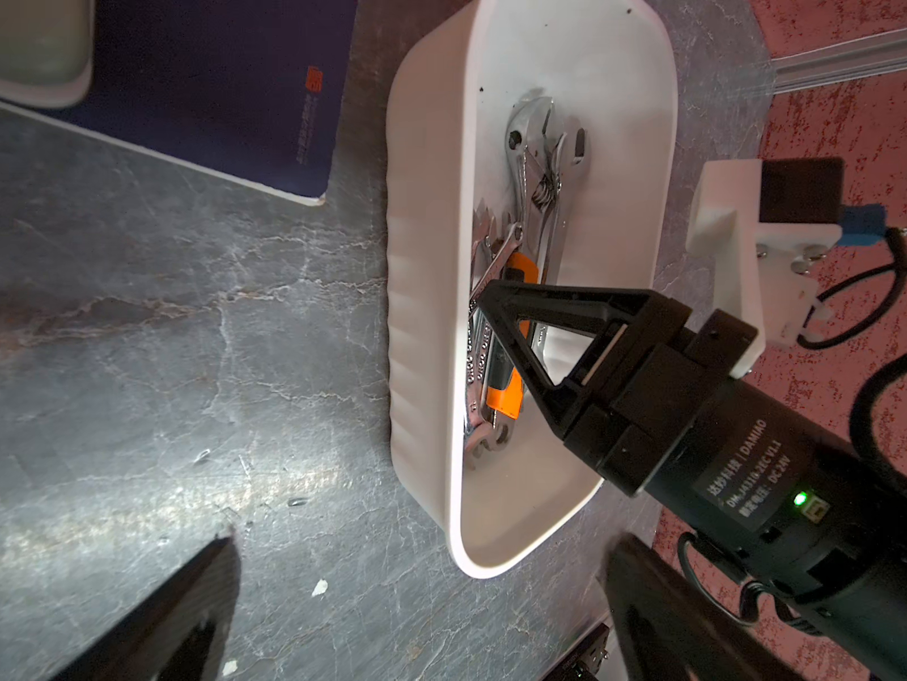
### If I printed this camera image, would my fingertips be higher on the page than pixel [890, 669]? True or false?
True.

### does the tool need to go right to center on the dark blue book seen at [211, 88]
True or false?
false

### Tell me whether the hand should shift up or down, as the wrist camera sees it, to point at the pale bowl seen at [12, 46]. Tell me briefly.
Go up.

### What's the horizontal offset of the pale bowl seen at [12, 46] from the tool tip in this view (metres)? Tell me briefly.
About 0.076 meters to the left.

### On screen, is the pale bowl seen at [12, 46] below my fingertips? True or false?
False.

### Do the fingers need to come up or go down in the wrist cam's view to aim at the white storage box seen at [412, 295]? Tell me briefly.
Camera frame says up.

